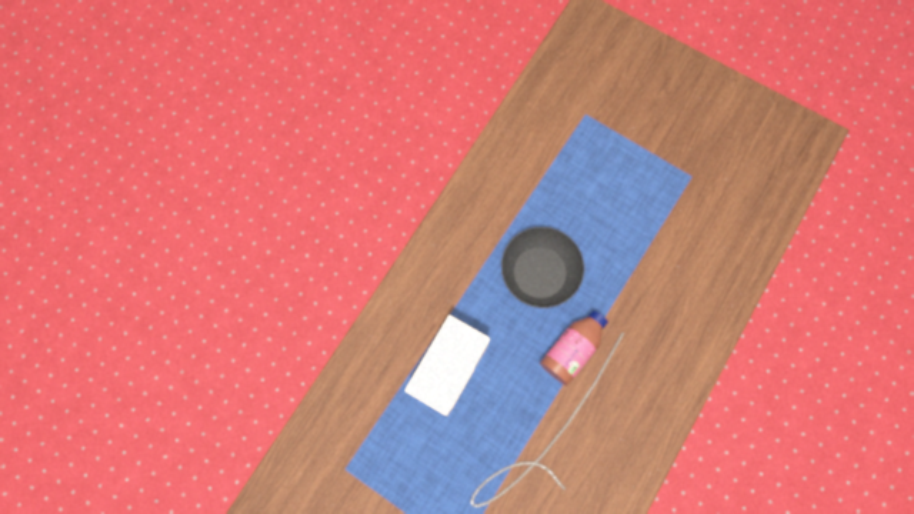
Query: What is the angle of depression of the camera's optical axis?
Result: 76 degrees
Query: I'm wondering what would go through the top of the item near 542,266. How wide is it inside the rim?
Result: 0.13 m
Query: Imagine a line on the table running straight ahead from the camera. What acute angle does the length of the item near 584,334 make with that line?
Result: 44 degrees
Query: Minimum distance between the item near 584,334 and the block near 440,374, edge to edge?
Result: 0.08 m
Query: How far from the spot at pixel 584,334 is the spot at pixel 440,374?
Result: 0.23 m
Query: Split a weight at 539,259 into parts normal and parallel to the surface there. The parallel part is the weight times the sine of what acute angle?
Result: 0 degrees
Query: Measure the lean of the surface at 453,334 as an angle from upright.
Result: 90 degrees
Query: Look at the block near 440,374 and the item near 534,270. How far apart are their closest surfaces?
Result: 0.08 m
